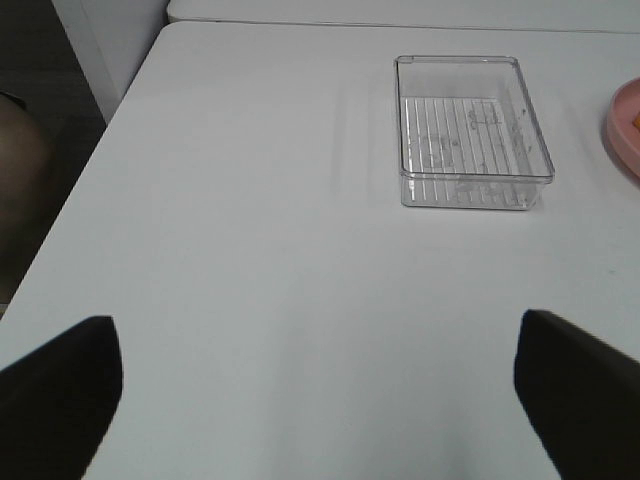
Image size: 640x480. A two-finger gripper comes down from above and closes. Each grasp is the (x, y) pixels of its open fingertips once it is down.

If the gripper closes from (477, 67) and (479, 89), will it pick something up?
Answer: Yes

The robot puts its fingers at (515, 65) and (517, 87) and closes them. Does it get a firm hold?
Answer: No

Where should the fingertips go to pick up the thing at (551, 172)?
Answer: [[503, 139], [546, 137]]

